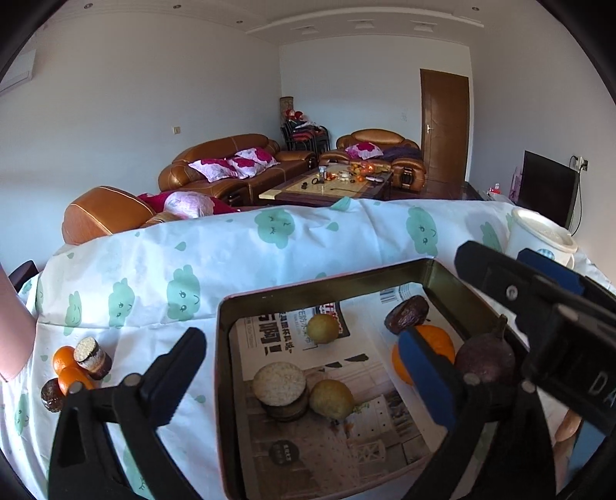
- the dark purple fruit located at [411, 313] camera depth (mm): 167
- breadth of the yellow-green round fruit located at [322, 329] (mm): 26
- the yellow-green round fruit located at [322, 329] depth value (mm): 178
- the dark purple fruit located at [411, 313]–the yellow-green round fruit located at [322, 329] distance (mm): 72
